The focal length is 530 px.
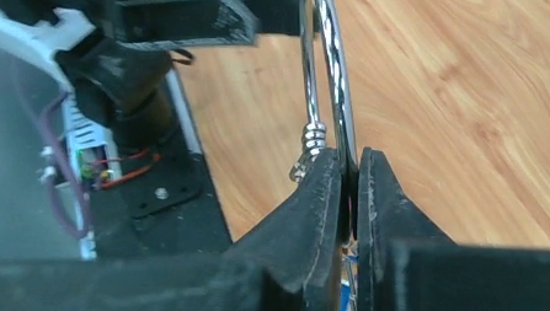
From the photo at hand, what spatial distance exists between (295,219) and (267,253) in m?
0.015

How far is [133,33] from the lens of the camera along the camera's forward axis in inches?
11.10

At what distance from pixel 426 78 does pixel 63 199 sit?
0.397 metres

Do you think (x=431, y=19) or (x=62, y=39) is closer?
(x=62, y=39)

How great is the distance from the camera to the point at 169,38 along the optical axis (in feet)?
0.914

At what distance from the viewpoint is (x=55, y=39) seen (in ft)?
1.569

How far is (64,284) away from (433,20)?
638 millimetres

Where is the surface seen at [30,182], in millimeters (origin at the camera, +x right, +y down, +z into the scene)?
(-247, 25, 586)

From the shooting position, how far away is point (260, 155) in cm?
55.4

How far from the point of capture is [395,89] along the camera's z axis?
0.569 metres

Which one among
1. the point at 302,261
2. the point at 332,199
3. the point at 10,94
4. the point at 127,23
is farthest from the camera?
the point at 10,94

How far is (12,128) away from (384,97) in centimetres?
41.5

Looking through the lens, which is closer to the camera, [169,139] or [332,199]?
[332,199]

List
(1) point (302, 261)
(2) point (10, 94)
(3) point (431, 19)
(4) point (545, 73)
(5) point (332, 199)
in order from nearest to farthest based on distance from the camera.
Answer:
(1) point (302, 261) < (5) point (332, 199) < (4) point (545, 73) < (3) point (431, 19) < (2) point (10, 94)

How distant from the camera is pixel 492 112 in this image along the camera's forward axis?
0.530 metres

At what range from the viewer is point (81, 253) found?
0.527 m

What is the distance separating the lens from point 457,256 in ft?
0.111

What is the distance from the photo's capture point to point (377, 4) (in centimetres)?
64.7

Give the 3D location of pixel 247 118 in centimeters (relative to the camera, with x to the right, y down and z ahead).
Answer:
(-2.7, -4.1, 58.4)

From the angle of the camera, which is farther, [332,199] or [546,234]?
[546,234]

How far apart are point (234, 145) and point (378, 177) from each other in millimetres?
455

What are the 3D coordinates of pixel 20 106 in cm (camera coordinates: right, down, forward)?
(-28.9, -5.9, 64.8)

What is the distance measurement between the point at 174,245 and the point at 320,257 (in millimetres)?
450
